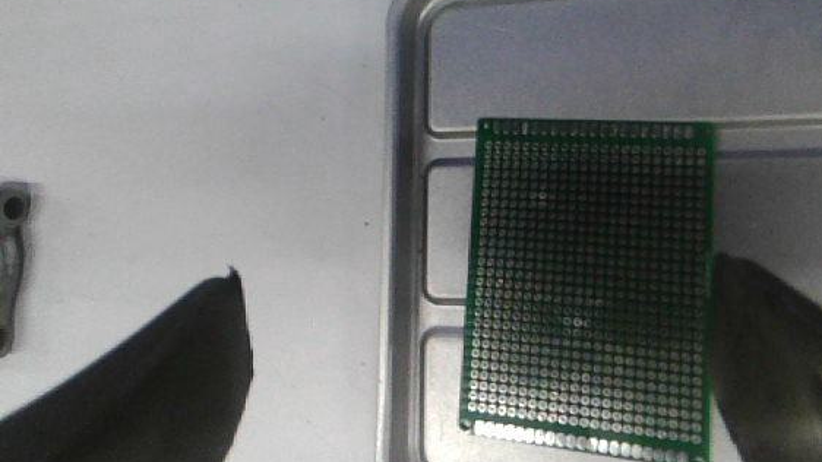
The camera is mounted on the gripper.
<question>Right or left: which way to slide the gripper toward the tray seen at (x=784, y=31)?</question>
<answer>right</answer>
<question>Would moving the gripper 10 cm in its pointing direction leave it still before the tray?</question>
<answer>no</answer>
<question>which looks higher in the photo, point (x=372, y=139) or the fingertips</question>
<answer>point (x=372, y=139)</answer>
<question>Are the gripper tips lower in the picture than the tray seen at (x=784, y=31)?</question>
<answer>yes</answer>
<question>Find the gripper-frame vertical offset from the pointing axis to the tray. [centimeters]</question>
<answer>up 3.1 cm</answer>
